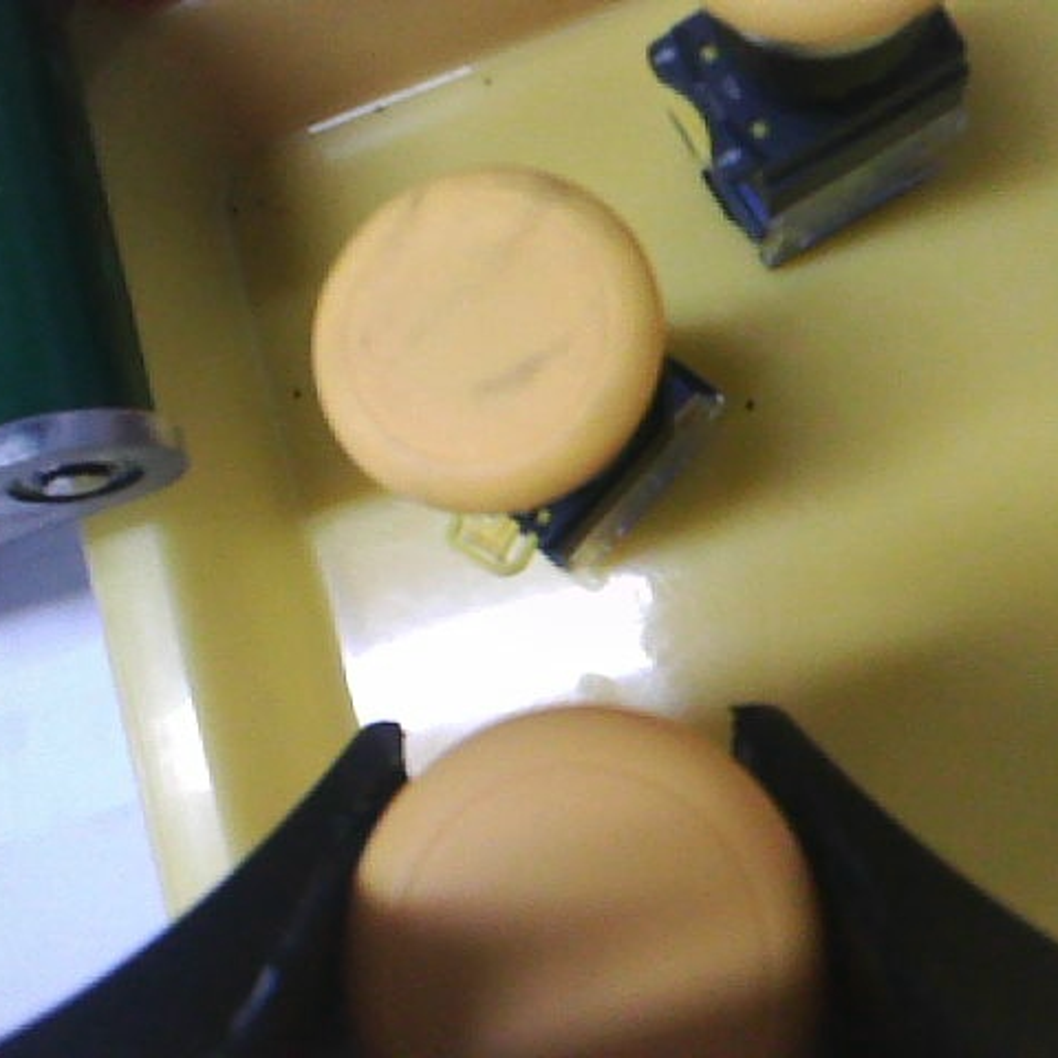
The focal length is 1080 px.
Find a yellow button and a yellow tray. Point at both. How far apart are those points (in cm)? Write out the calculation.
Yellow button: pixel (492, 329), depth ≈ 11.5 cm
Yellow tray: pixel (968, 530), depth ≈ 17.6 cm
Offset in the image plane ≈ 7.6 cm
Depth offset = 17.6 - 11.5 = 6.1 cm
Total distance = sqrt(offset in the image plane^2 + depth offset^2) = sqrt(7.6^2 + 6.1^2) = 9.7 cm
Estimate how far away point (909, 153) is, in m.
0.168
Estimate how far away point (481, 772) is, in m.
0.087
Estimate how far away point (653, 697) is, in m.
0.181
